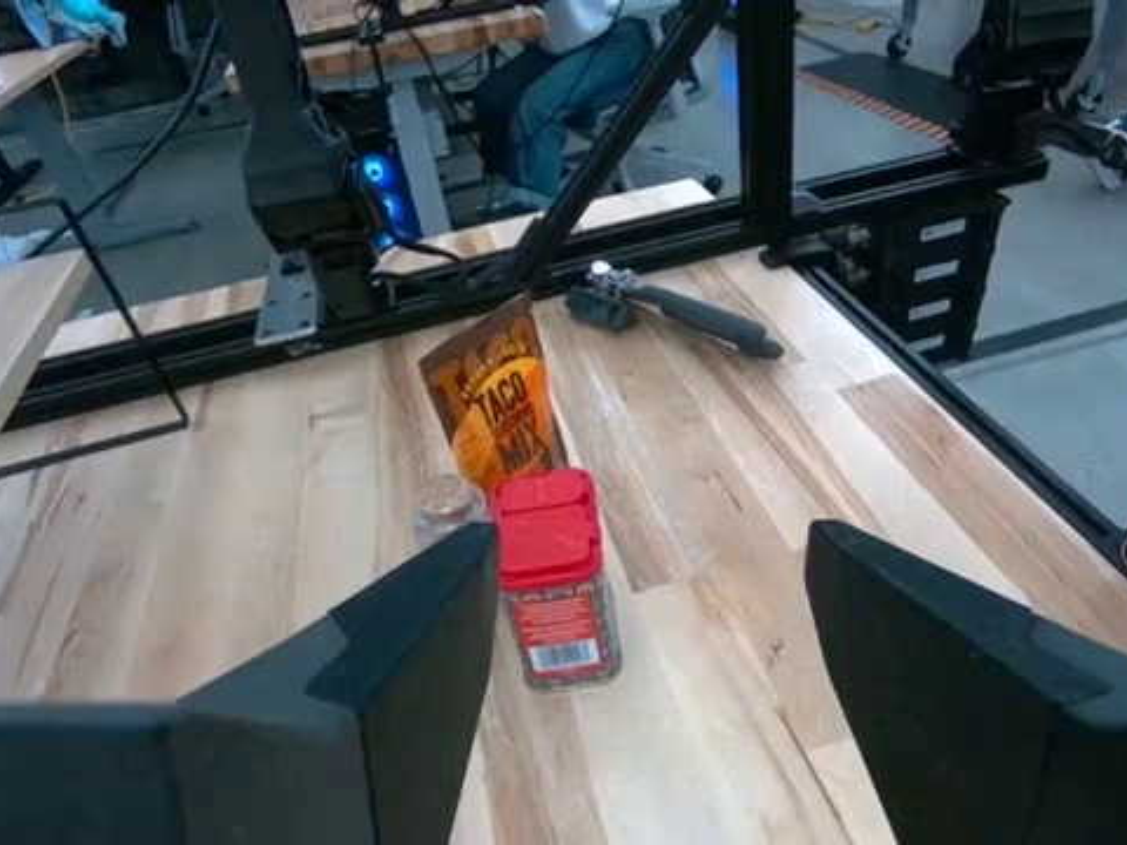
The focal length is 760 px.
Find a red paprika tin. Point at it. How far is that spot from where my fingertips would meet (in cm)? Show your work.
Where the fingertips would meet: at (664, 562), depth ≈ 11.0 cm
Red paprika tin: at (545, 512), depth ≈ 33.5 cm
Forward = object depth - fingertip depth = 33.5 - 11.0 = 22.5 cm
Right of the fingertips ≈ -3.1 cm
Down from the fingertips ≈ 1.8 cm
Straight-line distance = √(forward² + right² + down²) = √(22.5² + (-3.1)² + 1.8²) = 22.8 cm
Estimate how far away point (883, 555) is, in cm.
9.1
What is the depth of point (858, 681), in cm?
9.0
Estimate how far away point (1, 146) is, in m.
3.66
